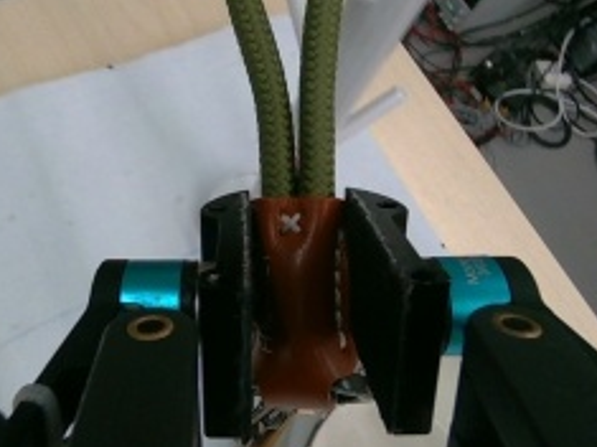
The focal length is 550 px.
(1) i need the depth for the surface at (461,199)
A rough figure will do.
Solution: About 38 cm.
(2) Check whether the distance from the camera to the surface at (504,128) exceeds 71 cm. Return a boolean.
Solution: True
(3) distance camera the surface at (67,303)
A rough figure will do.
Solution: About 27 cm.
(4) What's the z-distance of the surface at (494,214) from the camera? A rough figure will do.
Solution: About 39 cm.
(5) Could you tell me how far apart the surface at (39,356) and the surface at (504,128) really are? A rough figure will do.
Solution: About 122 cm.
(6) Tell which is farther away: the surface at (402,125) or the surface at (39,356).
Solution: The surface at (402,125).
